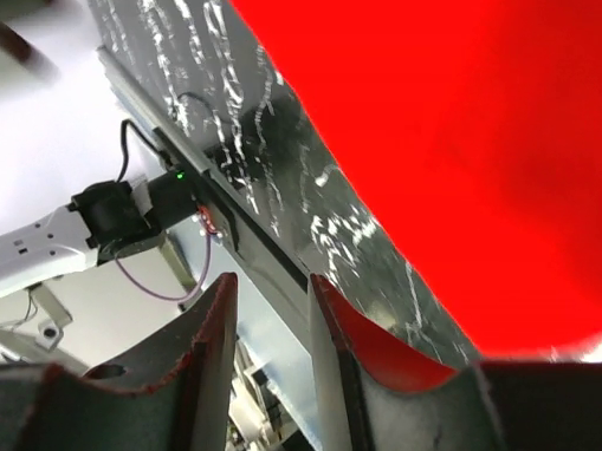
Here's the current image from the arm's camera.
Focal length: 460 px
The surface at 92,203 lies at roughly 19.9 inches from the camera.
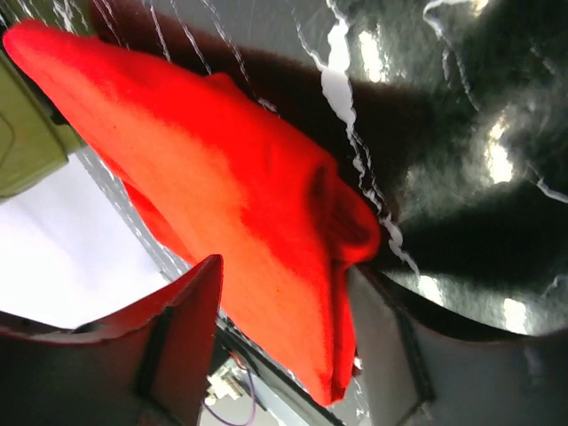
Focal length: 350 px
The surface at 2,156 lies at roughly 18.1 inches from the camera.
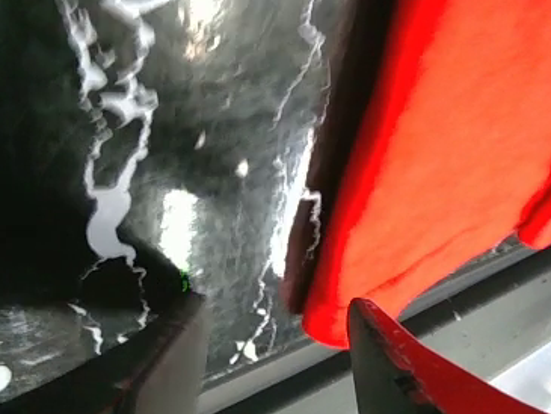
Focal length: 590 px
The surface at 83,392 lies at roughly 3.2 inches from the camera.
